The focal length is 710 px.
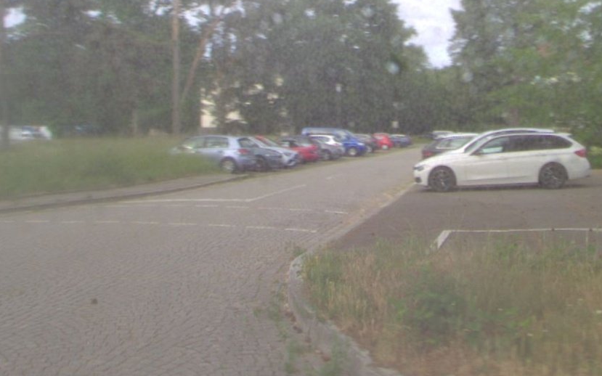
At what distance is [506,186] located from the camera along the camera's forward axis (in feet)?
63.7

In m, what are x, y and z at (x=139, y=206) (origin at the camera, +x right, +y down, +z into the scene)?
(-3.34, 0.36, 15.02)

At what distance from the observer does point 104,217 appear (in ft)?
42.7

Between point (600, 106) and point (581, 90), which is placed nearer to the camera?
point (600, 106)

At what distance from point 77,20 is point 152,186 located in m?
11.7

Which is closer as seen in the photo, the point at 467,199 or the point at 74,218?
the point at 74,218

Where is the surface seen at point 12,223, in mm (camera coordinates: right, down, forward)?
(-4830, 557, 12323)

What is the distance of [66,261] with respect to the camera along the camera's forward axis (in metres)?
8.57

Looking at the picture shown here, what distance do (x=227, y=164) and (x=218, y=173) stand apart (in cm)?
185

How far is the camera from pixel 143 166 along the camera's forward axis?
72.8ft

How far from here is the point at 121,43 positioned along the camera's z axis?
27570 mm

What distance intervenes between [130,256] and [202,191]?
10305 mm

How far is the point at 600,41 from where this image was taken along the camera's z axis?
26.5 metres

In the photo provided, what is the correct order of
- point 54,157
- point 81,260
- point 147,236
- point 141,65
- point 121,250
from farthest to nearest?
point 141,65 → point 54,157 → point 147,236 → point 121,250 → point 81,260

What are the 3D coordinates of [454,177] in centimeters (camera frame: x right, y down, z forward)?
(403, -26, 1852)

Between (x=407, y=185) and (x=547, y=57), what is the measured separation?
9285mm

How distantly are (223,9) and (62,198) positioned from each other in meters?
61.9

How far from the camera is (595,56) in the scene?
25.1m

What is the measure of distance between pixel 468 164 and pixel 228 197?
623cm

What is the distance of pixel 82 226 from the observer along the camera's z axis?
11673 mm

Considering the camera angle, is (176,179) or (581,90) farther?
(581,90)

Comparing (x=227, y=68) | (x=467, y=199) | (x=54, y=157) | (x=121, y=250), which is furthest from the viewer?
(x=227, y=68)

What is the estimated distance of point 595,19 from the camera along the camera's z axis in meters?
25.1
